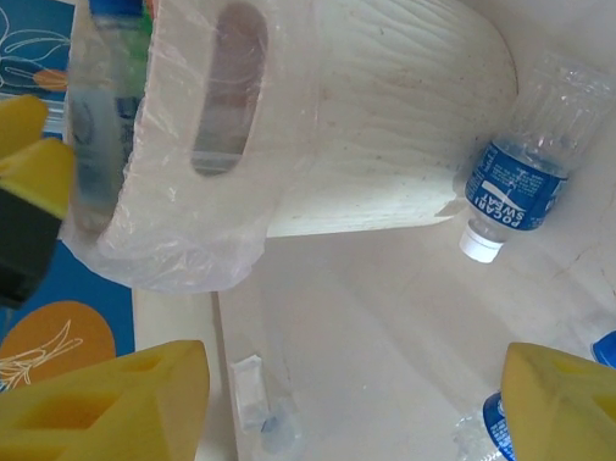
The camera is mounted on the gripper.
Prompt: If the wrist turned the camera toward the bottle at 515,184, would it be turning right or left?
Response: right

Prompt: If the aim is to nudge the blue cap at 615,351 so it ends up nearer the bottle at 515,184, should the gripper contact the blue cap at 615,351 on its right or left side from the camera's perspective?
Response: right

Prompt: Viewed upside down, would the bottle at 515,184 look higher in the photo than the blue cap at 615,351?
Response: no

